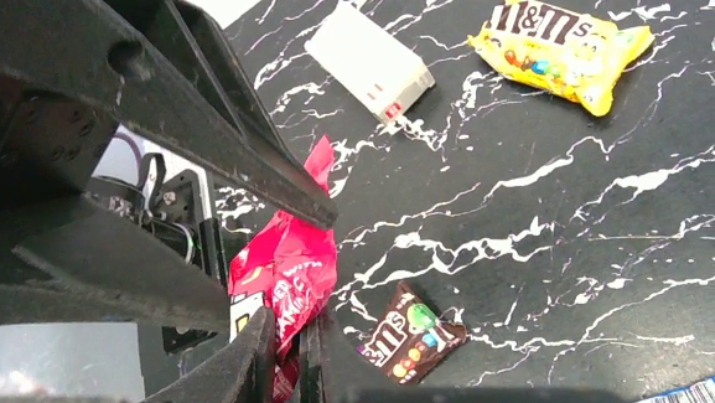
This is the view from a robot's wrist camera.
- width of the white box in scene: 0.055 metres
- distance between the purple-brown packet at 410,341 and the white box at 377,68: 0.222 metres
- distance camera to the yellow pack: 0.326 metres
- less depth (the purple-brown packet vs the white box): the purple-brown packet
